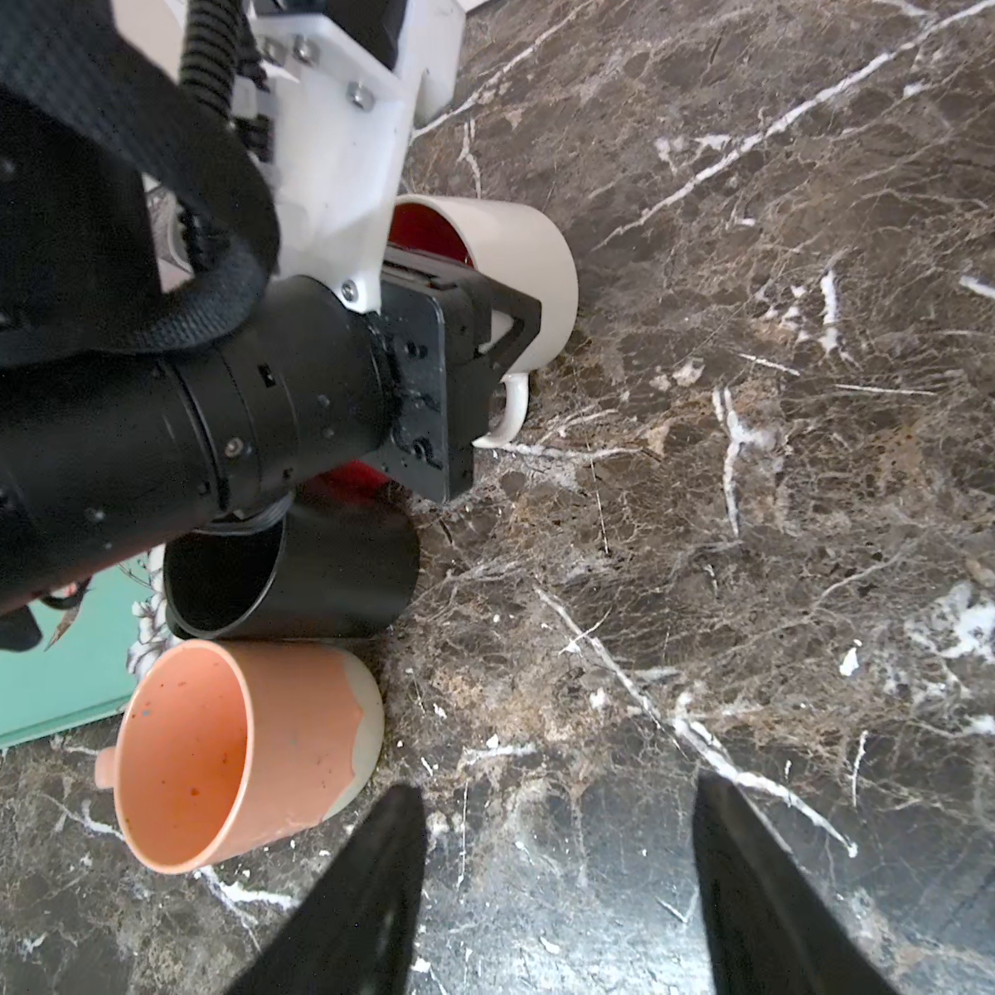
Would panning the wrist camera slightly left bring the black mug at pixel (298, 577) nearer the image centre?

Yes.

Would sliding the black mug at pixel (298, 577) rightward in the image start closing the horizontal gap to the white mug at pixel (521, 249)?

Yes.

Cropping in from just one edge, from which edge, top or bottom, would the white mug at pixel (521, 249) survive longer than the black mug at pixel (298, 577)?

Bottom.

